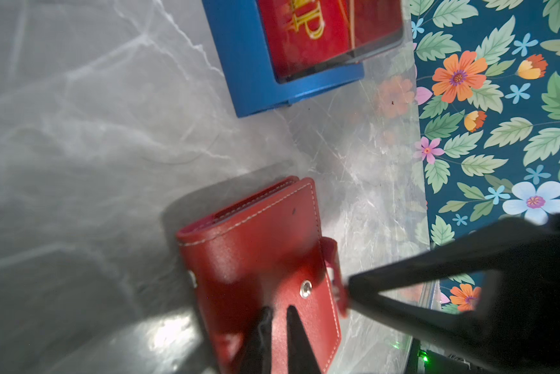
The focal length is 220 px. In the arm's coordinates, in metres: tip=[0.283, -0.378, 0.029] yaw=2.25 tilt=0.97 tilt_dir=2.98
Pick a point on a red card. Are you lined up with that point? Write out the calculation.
Red card: at (317, 30)
Spot straight below the gripper: (282, 315)
Gap right in the image ≈ -0.005 m (measured in the arm's xy plane; from this camera angle, the point appears right of the landing spot)
Gap up in the image ≈ 0.111 m
Image right, in the arm's axes = (cos(yaw), sin(yaw)) = (cos(2.25), sin(2.25)) = (-0.628, 0.778)
Image up, in the arm's axes = (-sin(yaw), cos(yaw)) = (-0.778, -0.628)
Move = gap right × image right + gap up × image up = -0.005 × (-0.628, 0.778) + 0.111 × (-0.778, -0.628) = (-0.083, -0.074) m
New position = tip + move = (0.283, -0.378) + (-0.083, -0.074) = (0.200, -0.452) m
Distance to move = √((-0.083)² + (-0.074)²) = 0.111 m
Lined up (within 0.02 m)? 0.111 ≥ 0.02, so no
